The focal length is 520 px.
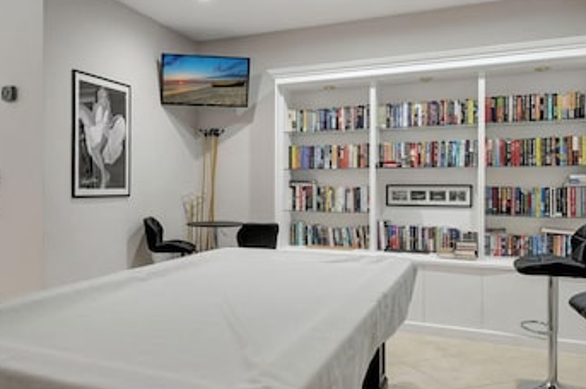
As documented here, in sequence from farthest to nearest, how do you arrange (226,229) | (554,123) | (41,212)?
(226,229) → (554,123) → (41,212)

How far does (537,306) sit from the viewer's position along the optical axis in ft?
13.2

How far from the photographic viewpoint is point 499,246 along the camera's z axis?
14.4ft

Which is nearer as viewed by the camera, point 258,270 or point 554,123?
point 258,270

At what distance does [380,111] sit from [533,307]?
201 centimetres

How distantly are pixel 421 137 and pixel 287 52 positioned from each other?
1.55 meters

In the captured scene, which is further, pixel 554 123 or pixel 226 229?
pixel 226 229

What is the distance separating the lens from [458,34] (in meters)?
4.57

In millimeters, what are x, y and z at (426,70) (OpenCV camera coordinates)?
(1097, -1041, 4401)

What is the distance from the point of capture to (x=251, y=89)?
523 centimetres

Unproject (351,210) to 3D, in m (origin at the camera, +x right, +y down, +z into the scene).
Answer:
(0.52, 0.14, 4.88)

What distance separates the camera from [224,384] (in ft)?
3.52

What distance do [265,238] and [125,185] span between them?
1325mm

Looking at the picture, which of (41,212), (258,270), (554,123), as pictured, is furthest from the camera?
(554,123)

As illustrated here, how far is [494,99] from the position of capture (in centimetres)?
438

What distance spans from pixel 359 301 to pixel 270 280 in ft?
1.74

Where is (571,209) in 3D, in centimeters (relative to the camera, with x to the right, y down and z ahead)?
(215, 10, 425)

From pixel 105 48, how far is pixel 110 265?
1.78m

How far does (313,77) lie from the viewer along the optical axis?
4.71 m

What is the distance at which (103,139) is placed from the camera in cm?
407

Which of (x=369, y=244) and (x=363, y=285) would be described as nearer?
(x=363, y=285)

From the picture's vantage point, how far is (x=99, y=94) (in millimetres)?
4020

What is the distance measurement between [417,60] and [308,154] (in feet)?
4.36
